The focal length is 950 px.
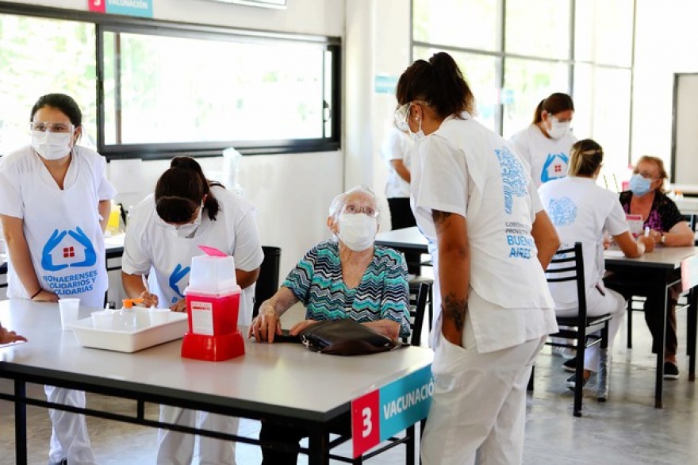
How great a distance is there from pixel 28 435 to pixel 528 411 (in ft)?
7.55

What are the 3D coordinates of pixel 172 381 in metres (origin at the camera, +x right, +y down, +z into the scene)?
(-0.44, 0.37, 2.34)

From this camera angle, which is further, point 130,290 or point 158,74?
point 158,74

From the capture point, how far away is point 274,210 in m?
7.23

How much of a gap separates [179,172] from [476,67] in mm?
7039

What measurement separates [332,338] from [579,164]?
2.46 meters

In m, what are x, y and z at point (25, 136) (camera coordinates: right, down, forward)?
(-1.81, -0.54, 5.29)

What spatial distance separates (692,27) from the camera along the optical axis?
12484 millimetres

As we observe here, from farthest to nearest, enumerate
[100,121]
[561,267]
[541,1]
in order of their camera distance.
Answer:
[541,1]
[100,121]
[561,267]

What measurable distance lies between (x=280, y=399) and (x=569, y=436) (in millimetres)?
2364

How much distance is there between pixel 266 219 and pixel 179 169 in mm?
4086

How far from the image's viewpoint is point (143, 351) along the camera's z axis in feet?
8.77

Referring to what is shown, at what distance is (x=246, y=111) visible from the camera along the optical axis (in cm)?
704

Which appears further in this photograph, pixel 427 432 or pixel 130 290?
pixel 130 290

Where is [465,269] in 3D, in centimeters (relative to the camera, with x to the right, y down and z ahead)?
(29, 9, 234)

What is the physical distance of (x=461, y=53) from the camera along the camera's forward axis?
9289mm

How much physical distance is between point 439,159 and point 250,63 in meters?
4.87

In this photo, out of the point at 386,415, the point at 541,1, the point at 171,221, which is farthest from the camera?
the point at 541,1

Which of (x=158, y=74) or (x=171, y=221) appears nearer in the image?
(x=171, y=221)

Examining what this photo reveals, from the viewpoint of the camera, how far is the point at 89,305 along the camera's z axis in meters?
3.70

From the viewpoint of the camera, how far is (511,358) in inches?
94.7

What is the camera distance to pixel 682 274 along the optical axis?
473 centimetres

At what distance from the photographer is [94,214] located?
376 centimetres
